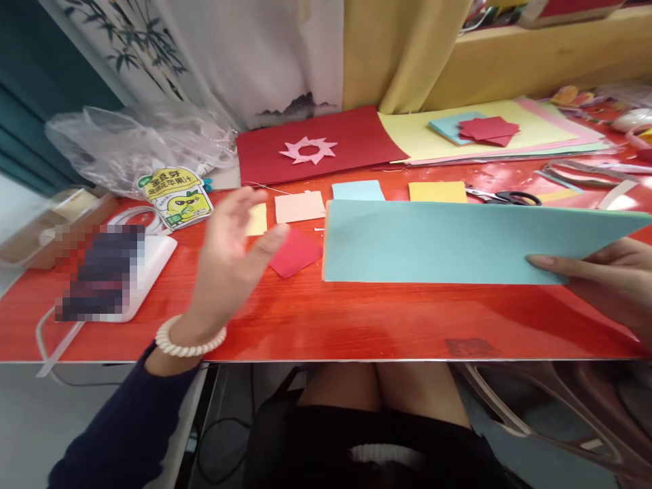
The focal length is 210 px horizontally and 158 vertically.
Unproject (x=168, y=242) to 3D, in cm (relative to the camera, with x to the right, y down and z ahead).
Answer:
(-23.4, -0.4, 29.9)

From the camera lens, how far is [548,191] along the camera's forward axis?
1.118ft

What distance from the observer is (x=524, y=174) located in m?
0.362

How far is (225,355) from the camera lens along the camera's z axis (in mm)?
220

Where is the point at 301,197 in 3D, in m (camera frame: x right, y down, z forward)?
(-0.044, -0.106, 0.367)

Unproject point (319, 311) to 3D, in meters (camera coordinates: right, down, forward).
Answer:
(-0.009, 0.100, 0.241)

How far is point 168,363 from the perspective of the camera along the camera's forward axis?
174 mm

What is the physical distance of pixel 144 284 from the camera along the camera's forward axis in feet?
0.860

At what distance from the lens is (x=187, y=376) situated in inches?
8.17

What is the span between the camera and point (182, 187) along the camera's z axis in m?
0.359

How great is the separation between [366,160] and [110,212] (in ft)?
1.667

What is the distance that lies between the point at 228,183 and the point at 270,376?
99.4 cm

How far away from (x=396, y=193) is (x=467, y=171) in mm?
135

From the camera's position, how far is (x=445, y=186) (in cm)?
35.3

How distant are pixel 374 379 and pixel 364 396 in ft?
0.138

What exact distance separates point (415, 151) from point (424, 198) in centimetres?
14.7

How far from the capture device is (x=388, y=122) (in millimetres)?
481
